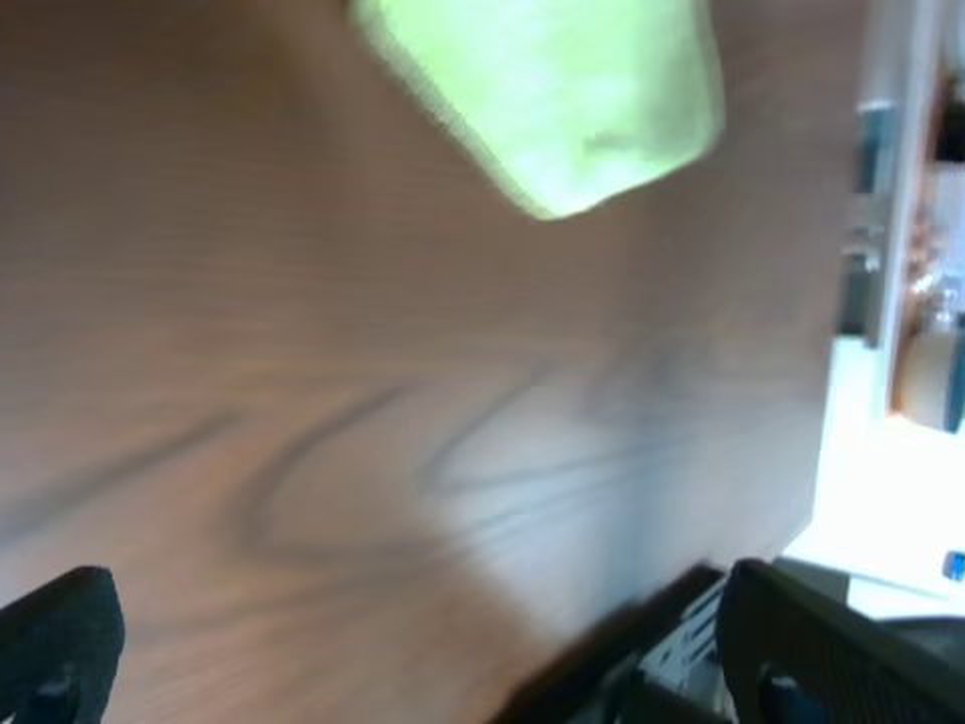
Under 70 cm from my fingertips to the green cloth at (569, 83)? Yes or no?
yes
